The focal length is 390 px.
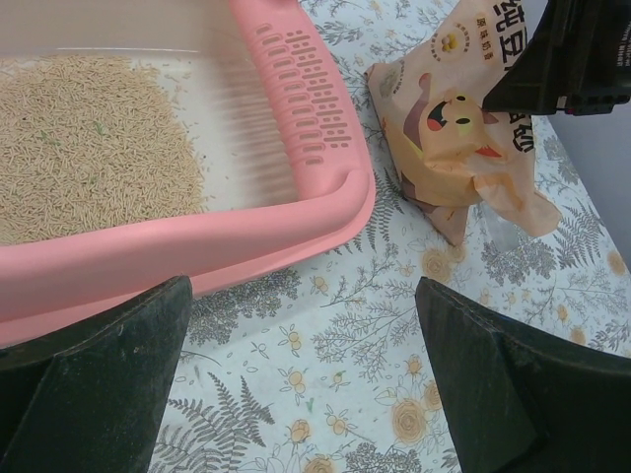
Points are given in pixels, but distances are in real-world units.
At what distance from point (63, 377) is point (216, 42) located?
1.297ft

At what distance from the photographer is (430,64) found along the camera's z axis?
0.399 m

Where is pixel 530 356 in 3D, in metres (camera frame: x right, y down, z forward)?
(0.044, 0.023, 0.075)

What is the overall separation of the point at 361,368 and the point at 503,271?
247mm

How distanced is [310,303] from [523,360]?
30.4cm

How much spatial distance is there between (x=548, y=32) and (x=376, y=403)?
0.352 meters

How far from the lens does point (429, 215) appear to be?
453mm

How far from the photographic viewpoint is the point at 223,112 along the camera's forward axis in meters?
0.396

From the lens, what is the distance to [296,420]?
0.338 m

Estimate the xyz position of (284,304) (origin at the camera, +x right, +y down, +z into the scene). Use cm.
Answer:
(-2.2, 6.1, 36.6)

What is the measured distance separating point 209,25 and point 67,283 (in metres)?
0.290

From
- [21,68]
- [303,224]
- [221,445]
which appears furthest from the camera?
[21,68]

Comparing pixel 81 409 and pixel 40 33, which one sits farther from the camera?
pixel 40 33

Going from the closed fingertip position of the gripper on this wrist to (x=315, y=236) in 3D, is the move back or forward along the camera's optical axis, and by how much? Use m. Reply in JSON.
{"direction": "forward", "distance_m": 0.148}

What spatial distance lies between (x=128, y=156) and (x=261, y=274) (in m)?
0.167

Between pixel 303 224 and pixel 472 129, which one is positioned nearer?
pixel 303 224

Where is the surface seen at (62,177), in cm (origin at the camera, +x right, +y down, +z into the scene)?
(-19.9, -5.0, 31.0)

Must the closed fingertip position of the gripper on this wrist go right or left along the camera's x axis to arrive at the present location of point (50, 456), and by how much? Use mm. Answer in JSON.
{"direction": "left", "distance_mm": 48}

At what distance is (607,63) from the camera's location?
0.935ft

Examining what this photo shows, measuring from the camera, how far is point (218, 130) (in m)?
0.388

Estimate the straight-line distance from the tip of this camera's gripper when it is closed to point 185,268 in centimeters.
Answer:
11.6

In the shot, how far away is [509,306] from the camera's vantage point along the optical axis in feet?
1.577

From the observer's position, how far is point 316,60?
1.141 feet

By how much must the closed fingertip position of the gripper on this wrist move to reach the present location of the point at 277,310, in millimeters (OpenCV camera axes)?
(-27, 48, 212)

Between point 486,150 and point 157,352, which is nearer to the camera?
point 157,352

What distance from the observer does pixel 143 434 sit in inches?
4.26

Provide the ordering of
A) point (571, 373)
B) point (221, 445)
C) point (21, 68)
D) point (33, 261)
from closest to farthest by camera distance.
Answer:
point (571, 373)
point (33, 261)
point (221, 445)
point (21, 68)
